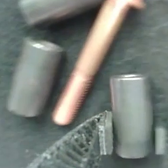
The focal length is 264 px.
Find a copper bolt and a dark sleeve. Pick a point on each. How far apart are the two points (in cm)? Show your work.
Copper bolt: pixel (95, 54), depth ~ 12.7 cm
Dark sleeve: pixel (132, 101), depth ~ 11.5 cm
Difference in the image plane ~ 2.7 cm
Depth difference = 12.7 - 11.5 = 1.2 cm
Distance = sqrt(difference in the image plane**2 + depth difference**2) = sqrt(2.7**2 + 1.2**2) = 3.0 cm
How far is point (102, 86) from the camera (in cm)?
14.1
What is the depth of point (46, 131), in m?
0.156
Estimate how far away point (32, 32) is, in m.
0.151
